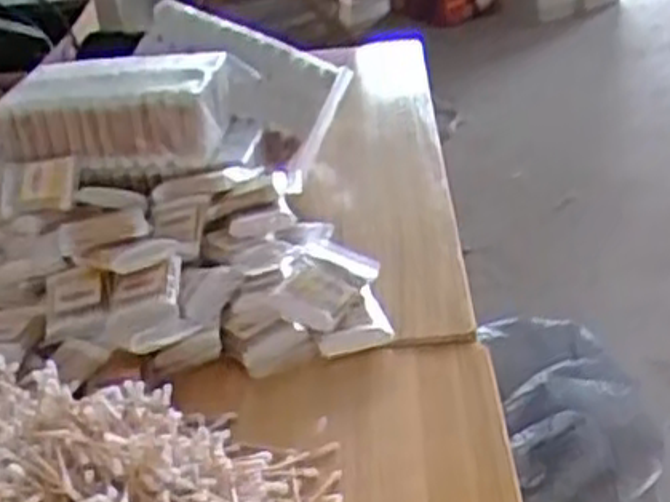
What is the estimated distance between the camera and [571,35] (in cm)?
222.5

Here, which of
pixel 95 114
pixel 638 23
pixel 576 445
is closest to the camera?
pixel 95 114

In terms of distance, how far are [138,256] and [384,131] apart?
412mm

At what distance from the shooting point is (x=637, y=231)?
167.4cm

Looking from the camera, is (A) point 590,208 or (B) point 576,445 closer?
(B) point 576,445

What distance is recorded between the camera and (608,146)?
186.4 cm

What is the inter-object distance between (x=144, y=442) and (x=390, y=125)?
2.082 feet

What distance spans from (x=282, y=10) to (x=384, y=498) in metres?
1.533

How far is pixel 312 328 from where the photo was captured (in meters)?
0.815

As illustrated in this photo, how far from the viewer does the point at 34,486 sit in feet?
1.941

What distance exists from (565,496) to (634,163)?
2.877ft

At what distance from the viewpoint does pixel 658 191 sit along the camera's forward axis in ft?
5.859

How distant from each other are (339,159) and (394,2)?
4.195 ft

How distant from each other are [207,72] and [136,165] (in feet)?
0.368

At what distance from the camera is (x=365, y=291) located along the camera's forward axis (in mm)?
829

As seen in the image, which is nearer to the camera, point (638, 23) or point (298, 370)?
point (298, 370)

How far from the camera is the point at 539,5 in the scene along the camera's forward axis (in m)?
2.329

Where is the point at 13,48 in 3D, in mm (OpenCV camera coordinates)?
(-380, -239, 1178)

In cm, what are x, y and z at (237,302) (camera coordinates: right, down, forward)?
(-8.0, 4.2, 81.2)

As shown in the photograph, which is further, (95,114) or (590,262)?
(590,262)

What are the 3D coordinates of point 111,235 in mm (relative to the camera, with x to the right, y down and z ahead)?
(-192, -13, 854)

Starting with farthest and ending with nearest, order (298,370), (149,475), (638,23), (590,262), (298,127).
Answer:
(638,23)
(590,262)
(298,127)
(298,370)
(149,475)

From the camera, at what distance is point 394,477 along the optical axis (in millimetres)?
679
